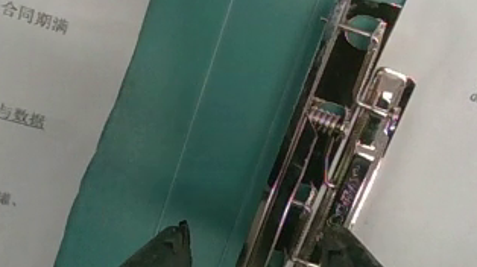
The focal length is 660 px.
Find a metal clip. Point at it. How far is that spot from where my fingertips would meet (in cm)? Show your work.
Where the fingertips would meet: at (250, 242), depth ~ 14.9 cm
Metal clip: at (330, 160), depth ~ 17.1 cm
Ahead = object depth - fingertip depth = 17.1 - 14.9 = 2.2 cm
Right of the fingertips ~ 1.9 cm
Down from the fingertips ~ -1.9 cm
Distance = sqrt(ahead**2 + right**2 + down**2) = sqrt(2.2**2 + 1.9**2 + (-1.9)**2) = 3.5 cm
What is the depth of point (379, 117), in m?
0.169
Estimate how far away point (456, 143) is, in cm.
17.4
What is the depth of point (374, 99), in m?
0.167
